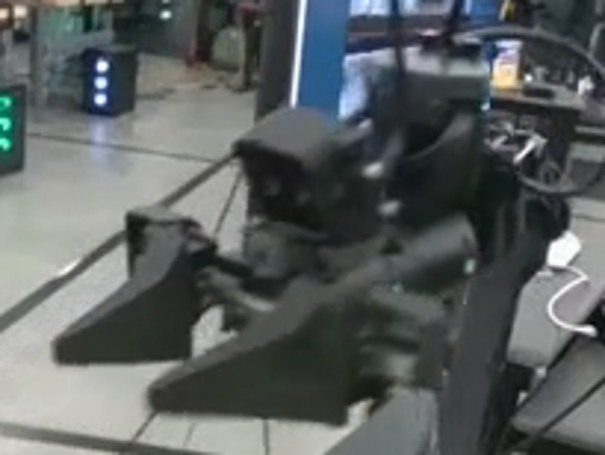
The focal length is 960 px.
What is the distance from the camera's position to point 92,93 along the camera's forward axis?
6388 millimetres

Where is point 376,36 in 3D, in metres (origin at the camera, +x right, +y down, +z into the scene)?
(0.103, -0.252, 1.281)

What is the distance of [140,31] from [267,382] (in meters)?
6.173

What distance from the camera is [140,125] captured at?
21.664ft

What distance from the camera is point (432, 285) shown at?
47.1 cm

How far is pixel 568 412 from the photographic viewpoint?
43.51 inches

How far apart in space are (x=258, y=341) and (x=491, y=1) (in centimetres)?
135.2

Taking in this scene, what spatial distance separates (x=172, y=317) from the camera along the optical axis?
0.447 meters

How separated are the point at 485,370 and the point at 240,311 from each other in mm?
376

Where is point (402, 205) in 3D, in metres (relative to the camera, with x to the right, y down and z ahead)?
(0.051, -0.011, 0.474)

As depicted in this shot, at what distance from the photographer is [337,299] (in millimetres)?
384

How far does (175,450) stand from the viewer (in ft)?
9.295

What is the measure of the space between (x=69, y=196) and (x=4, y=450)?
8.626ft

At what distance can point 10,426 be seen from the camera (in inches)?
114.52

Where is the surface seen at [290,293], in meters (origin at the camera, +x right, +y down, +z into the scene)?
(-0.003, 0.027, 0.399)

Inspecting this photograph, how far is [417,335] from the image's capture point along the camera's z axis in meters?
0.387
